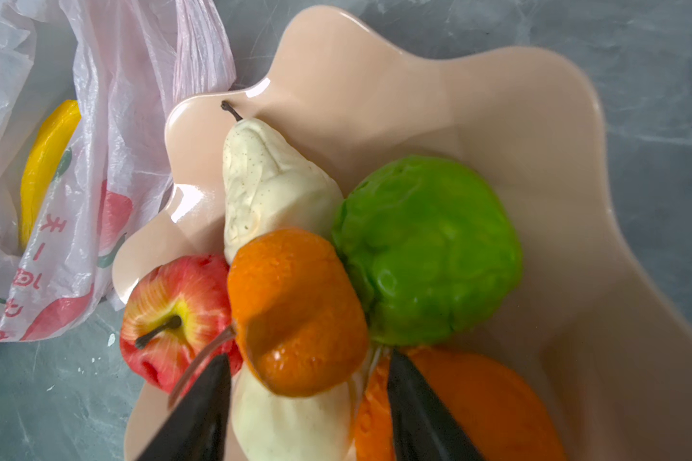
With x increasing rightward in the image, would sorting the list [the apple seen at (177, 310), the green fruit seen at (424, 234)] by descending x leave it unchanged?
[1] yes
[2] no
2
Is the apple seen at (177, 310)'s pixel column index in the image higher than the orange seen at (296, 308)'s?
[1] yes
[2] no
2
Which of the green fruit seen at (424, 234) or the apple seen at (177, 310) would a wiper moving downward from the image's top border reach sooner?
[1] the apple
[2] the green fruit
2
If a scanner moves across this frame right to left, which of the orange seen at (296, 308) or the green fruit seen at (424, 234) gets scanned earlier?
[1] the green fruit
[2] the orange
1
